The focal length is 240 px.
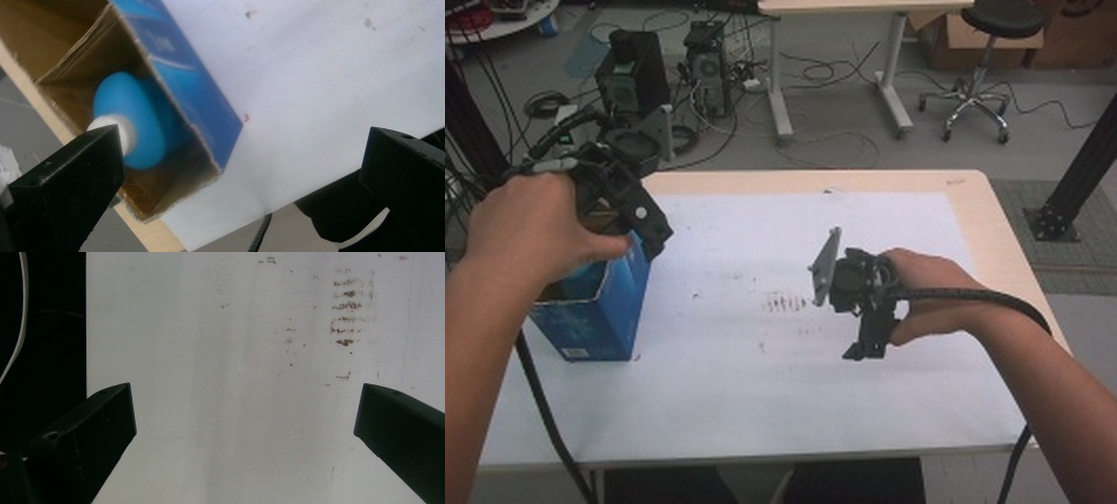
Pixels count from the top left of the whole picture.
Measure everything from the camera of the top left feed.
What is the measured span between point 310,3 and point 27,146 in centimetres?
153.3

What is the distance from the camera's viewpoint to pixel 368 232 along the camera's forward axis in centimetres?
44.2

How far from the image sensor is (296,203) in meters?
0.503

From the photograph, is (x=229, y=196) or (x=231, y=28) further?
(x=229, y=196)

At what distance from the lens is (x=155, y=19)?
24.8 centimetres

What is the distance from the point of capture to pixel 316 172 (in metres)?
0.348

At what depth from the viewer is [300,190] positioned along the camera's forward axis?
1.176 feet

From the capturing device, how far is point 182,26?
32.7 cm

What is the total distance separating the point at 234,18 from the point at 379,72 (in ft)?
0.636

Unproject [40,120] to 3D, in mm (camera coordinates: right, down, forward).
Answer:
(-933, -31, 1215)

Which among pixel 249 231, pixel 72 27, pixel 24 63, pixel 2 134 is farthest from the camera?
pixel 2 134

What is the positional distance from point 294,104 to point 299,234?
914 mm

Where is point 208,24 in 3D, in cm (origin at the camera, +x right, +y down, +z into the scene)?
(-1.9, -13.6, 32.0)

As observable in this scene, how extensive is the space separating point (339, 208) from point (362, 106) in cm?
22.3

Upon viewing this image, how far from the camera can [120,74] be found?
197 millimetres

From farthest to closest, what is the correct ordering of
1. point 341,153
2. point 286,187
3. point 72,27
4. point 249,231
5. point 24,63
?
point 249,231, point 286,187, point 341,153, point 72,27, point 24,63

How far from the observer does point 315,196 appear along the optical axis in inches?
18.00

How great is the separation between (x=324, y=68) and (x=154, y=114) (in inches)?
9.06

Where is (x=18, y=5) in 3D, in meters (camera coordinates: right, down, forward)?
(-0.194, -0.114, 0.224)

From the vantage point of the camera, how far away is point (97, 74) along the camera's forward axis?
261 mm

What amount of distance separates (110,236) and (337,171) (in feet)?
4.359

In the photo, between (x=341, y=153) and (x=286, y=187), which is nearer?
(x=341, y=153)

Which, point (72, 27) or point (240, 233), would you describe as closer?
point (72, 27)
